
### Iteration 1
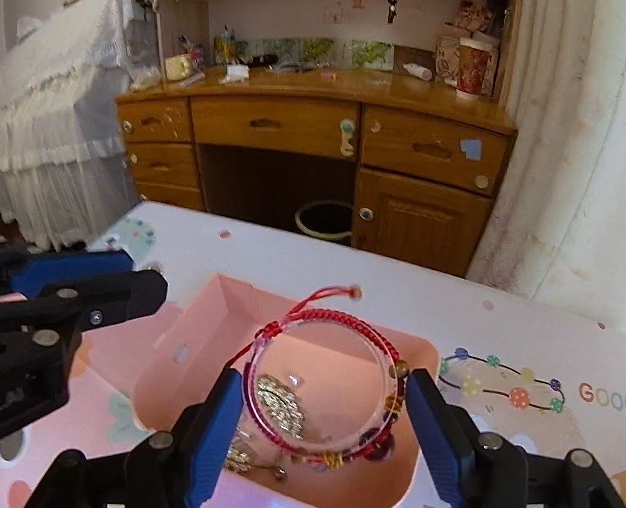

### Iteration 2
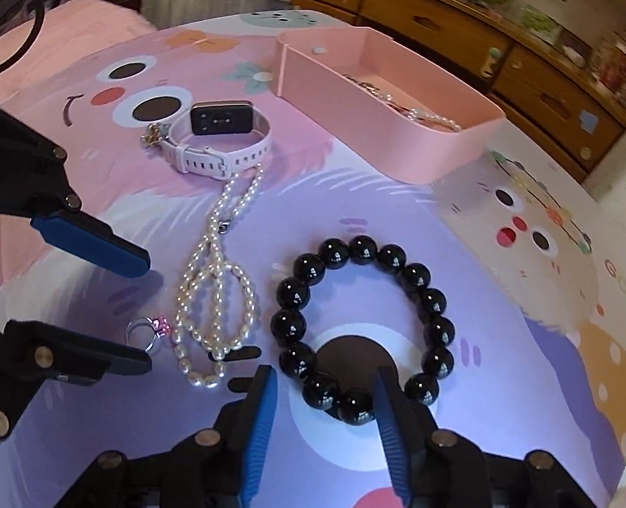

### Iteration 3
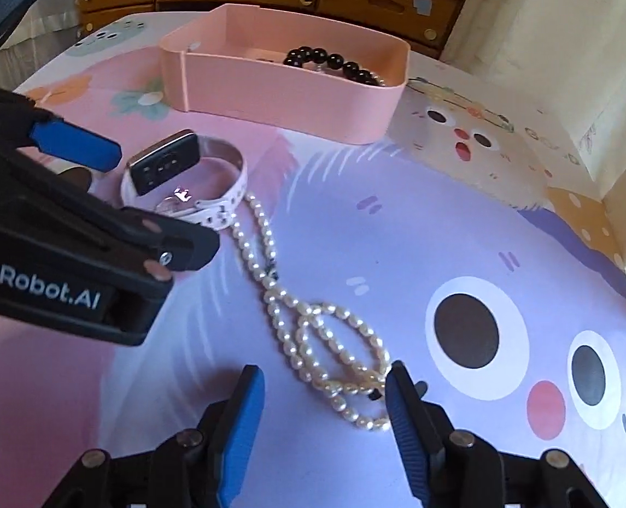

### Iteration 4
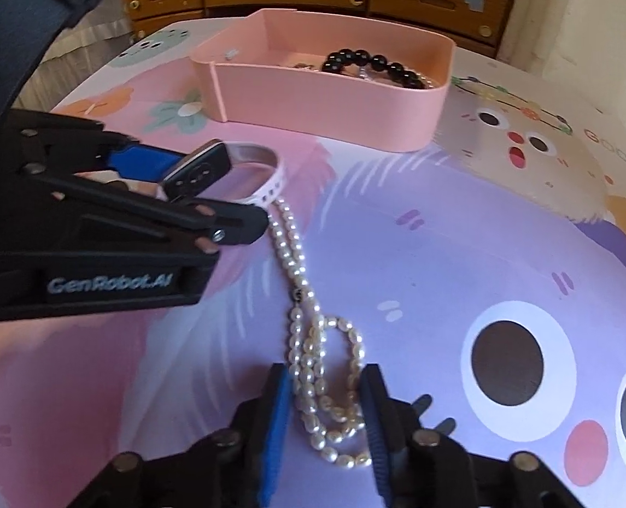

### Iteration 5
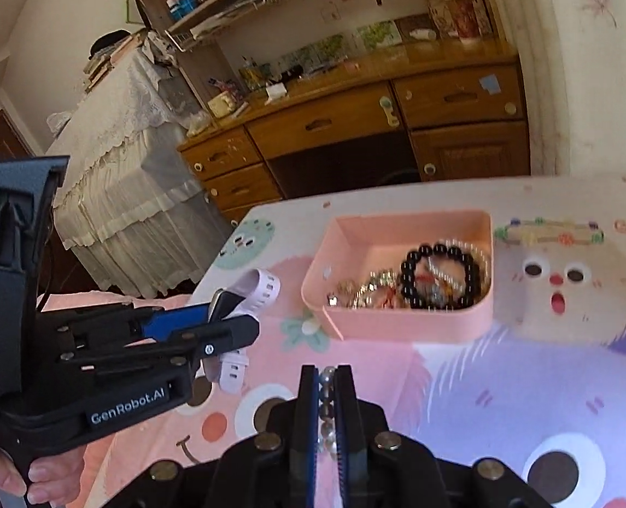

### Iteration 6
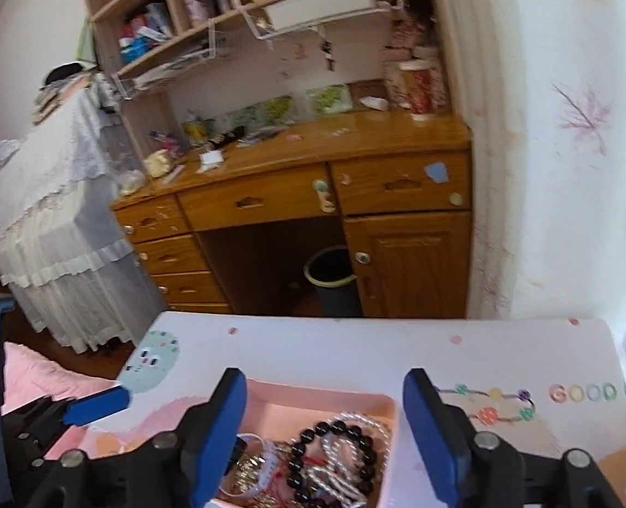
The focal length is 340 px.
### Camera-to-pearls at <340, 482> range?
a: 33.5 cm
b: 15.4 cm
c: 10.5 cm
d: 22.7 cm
d: 22.7 cm

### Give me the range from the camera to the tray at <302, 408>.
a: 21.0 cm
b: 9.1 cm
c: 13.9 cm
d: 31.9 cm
d: 31.9 cm

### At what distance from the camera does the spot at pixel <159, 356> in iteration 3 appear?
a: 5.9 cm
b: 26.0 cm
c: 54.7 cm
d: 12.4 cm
d: 12.4 cm

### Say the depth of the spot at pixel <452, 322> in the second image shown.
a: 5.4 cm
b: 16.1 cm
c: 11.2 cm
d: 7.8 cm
b: 16.1 cm

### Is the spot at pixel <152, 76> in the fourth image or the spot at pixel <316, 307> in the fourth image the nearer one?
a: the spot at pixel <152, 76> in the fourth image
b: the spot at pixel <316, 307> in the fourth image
b: the spot at pixel <316, 307> in the fourth image

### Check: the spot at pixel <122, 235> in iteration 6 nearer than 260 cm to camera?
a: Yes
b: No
a: Yes

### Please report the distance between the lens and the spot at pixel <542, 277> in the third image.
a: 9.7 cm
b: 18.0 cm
b: 18.0 cm

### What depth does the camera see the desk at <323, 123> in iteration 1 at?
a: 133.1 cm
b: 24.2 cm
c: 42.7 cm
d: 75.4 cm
d: 75.4 cm

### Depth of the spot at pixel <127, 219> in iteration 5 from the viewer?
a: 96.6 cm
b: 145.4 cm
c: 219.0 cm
b: 145.4 cm

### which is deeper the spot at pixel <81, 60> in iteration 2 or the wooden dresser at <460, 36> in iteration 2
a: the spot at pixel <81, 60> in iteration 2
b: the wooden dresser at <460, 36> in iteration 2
b: the wooden dresser at <460, 36> in iteration 2

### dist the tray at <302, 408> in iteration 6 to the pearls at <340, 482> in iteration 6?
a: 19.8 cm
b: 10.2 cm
b: 10.2 cm

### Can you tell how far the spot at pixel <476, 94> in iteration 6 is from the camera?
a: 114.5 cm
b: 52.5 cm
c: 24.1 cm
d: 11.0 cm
b: 52.5 cm

